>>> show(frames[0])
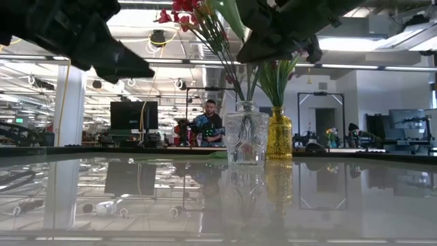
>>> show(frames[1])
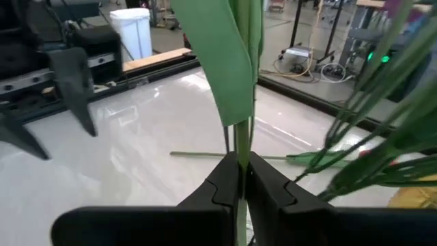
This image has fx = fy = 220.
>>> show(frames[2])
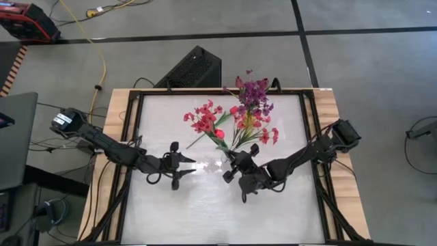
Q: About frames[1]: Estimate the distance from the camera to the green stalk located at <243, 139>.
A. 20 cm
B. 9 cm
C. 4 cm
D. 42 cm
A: B. 9 cm
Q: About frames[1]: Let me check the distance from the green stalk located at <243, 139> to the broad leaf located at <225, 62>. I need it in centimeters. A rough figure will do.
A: 3 cm
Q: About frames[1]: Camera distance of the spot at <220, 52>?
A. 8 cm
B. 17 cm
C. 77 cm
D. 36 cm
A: A. 8 cm
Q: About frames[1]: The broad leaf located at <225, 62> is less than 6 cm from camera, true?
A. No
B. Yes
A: A. No
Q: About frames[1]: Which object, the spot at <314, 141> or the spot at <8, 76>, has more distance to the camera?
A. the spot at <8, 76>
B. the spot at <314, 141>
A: B. the spot at <314, 141>
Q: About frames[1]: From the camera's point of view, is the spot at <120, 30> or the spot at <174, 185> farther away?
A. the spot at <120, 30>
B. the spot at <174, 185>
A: A. the spot at <120, 30>
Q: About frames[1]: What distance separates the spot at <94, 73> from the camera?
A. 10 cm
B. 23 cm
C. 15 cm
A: B. 23 cm
